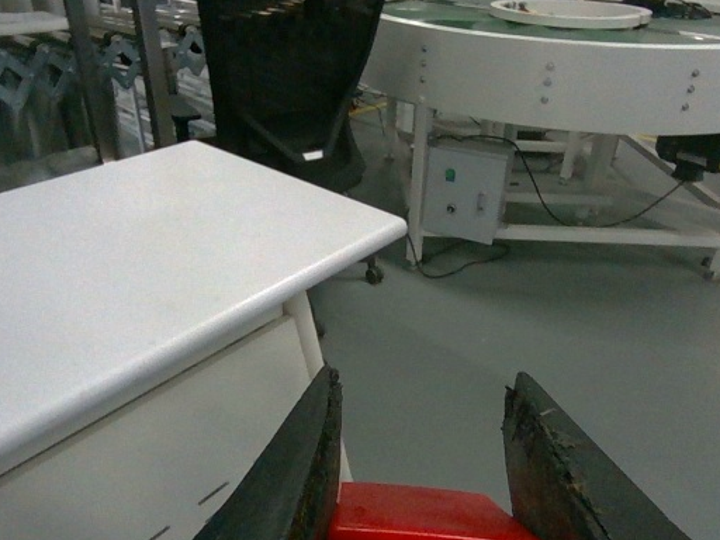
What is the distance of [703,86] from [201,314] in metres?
1.564

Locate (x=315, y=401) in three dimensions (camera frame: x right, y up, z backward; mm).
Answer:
(-7, -20, -86)

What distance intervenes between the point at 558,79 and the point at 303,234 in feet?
3.755

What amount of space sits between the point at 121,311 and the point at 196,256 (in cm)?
12.0

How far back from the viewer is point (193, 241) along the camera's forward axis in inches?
27.26

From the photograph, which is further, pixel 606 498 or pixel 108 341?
pixel 108 341

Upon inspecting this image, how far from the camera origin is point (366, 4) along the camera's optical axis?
4.659ft

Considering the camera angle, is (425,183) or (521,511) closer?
(521,511)

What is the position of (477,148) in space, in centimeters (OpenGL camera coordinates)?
(37.8, 39.3, -182.3)

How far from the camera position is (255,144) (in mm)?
1495

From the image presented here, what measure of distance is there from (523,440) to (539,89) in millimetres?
1643

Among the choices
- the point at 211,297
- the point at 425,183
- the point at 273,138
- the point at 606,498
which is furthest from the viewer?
the point at 425,183

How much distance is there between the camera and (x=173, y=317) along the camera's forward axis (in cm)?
56.0

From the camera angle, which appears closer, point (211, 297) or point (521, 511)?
point (521, 511)

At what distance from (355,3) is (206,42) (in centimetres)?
38.0

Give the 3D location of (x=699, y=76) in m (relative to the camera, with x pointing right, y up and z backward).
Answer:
(0.920, 0.525, -1.514)

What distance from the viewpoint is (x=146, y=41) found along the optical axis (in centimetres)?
122.5

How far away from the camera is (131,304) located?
0.577 metres

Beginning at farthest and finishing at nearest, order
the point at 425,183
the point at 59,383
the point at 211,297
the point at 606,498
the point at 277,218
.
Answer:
the point at 425,183, the point at 277,218, the point at 211,297, the point at 59,383, the point at 606,498

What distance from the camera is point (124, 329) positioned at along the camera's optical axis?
1.774ft

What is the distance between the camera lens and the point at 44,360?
0.501 metres

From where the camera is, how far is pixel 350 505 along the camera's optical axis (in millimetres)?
84

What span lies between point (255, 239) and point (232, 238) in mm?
29
